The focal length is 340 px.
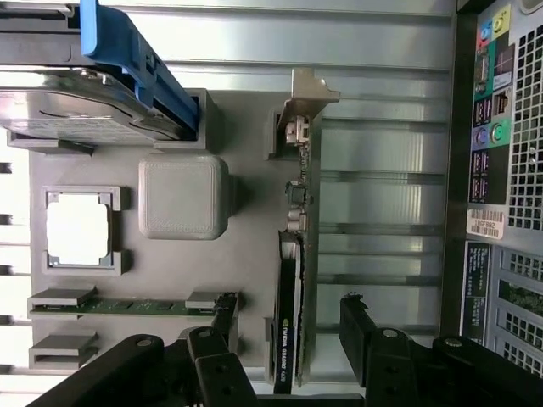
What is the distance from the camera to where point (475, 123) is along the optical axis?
0.23m

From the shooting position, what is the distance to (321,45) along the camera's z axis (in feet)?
0.81

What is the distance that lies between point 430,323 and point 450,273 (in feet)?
0.15

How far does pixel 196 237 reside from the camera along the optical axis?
0.11 metres

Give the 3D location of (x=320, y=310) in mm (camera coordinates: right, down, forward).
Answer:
(39, 80, 260)

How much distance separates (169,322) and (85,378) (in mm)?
178

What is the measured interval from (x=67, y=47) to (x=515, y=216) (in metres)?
0.23

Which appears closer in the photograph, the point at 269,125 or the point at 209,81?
the point at 269,125

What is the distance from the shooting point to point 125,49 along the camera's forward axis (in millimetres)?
100

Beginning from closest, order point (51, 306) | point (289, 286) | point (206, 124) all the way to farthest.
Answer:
point (289, 286), point (206, 124), point (51, 306)

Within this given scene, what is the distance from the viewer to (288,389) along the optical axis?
0.18 metres

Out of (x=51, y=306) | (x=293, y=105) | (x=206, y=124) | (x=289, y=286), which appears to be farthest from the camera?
(x=51, y=306)

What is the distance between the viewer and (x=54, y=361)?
231mm

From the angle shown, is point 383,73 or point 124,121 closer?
point 124,121

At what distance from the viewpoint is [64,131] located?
7.17 inches

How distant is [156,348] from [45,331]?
214 mm

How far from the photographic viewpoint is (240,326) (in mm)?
253

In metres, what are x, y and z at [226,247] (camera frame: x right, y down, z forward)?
(-0.033, 0.030, 0.251)

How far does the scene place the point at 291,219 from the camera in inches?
7.14

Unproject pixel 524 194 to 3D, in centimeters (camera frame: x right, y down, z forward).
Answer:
(14.3, -0.7, 18.6)

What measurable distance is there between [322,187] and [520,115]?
12.9cm

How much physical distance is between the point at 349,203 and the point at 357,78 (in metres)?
0.09

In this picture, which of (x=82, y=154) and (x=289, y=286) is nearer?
(x=289, y=286)
